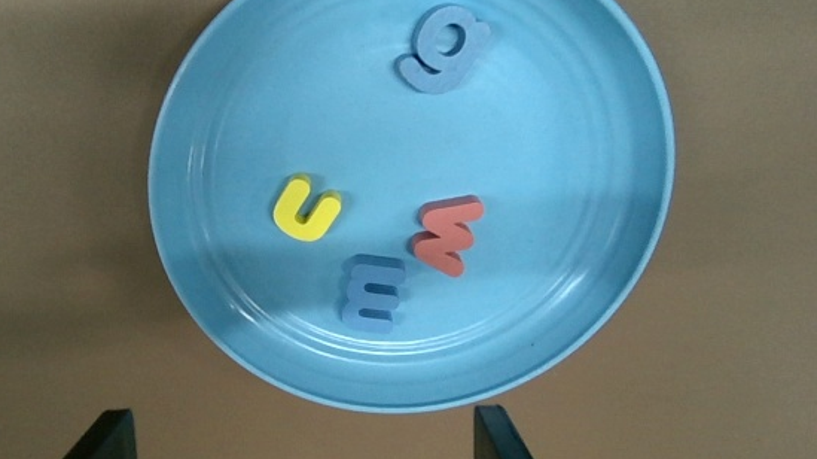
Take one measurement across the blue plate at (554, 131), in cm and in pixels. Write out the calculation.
Physical size ≈ 19.3 cm
Edge pixels: (159, 252), (662, 84)
Size in the image = √((662 - 159)² + (252 - 84)²) = 530 px
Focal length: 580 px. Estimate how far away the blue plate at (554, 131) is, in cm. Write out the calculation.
Depth = focal length × physical size / size in the image = 580 × 19.3 / 530 = 21.1 cm
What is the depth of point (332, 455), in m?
0.302
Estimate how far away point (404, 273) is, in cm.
24.7
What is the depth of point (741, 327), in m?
0.276
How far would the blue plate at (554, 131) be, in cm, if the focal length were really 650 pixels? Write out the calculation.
Depth = focal length × physical size / size in the image = 650 × 19.3 / 530 = 23.7 cm
